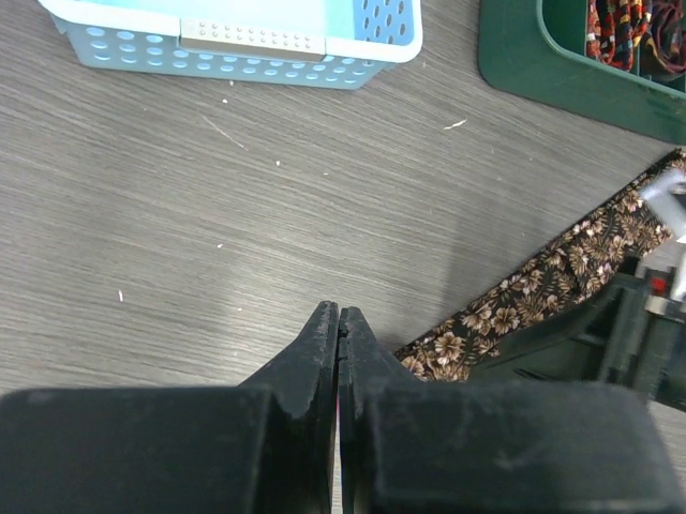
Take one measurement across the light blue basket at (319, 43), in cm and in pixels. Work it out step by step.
Physical span ≈ 20.2 cm
Opposite edges: (72, 44), (421, 44)
Apparent span = 421 - 72 = 349 px
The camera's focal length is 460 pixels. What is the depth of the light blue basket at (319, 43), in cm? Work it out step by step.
Distance = focal length · physical span / apparent span = 460 · 20.2 / 349 = 26.6 cm
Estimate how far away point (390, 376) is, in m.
0.086
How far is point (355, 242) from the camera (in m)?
0.351
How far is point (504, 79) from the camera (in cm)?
38.6
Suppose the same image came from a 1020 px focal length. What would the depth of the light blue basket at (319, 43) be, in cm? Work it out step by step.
Distance = focal length · physical span / apparent span = 1020 · 20.2 / 349 = 59.0 cm
